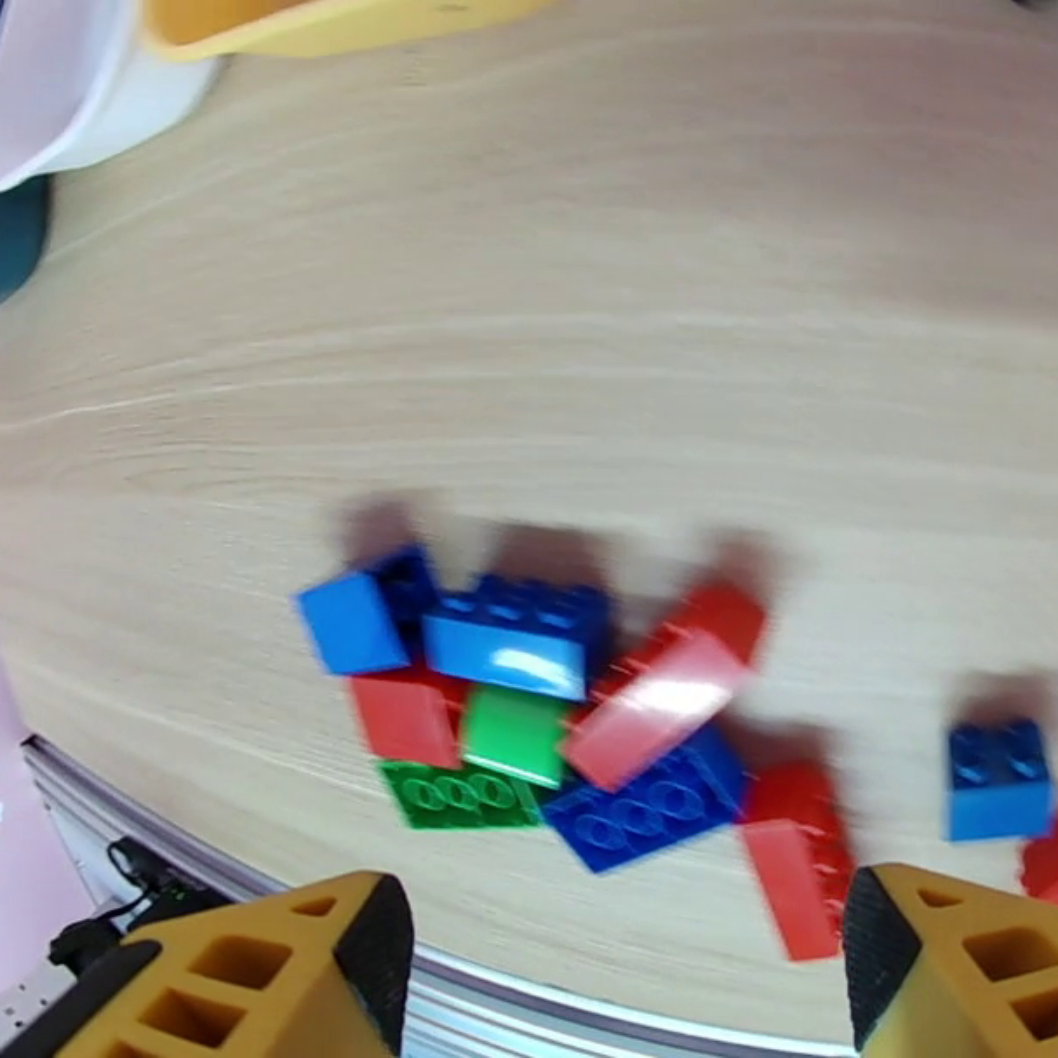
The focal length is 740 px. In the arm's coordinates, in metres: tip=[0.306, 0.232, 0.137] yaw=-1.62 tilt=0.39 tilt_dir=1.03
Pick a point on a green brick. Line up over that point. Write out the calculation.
Green brick: pixel (470, 799)
Going straight down, the gripper lands at: (780, 594)
Error right in the picture ≈ -0.099 m
Error up in the picture ≈ -0.085 m
Picture right, in the arm's axes = (cos(yaw), sin(yaw)) = (cos(-1.62), sin(-1.62)) = (-0.049, -0.999)
Picture up, in the arm's axes = (-sin(yaw), cos(yaw)) = (0.999, -0.049)
Move = error right * picture right + error up * picture up = -0.099 * (-0.049, -0.999) + (-0.085) * (0.999, -0.049) = (-0.080, 0.103) m
Target = tip + move = (0.306, 0.232) + (-0.080, 0.103) = (0.226, 0.335) m
Length of the move = sqrt((-0.080)^2 + 0.103^2) = 0.130 m
Lined up before the move (within 0.02 m)? 0.130 >= 0.02, so no
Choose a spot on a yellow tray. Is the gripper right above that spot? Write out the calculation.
Yellow tray: pixel (190, 30)
Going straight down, the gripper lands at: (780, 594)
Error right in the picture ≈ -0.172 m
Error up in the picture ≈ 0.188 m
Picture right, in the arm's axes = (cos(yaw), sin(yaw)) = (cos(-1.62), sin(-1.62)) = (-0.049, -0.999)
Picture up, in the arm's axes = (-sin(yaw), cos(yaw)) = (0.999, -0.049)
Move = error right * picture right + error up * picture up = -0.172 * (-0.049, -0.999) + 0.188 * (0.999, -0.049) = (0.196, 0.163) m
Target = tip + move = (0.306, 0.232) + (0.196, 0.163) = (0.502, 0.395) m
Length of the move = sqrt(0.196^2 + 0.163^2) = 0.255 m
Lined up (within 0.02 m)? 0.255 >= 0.02, so no
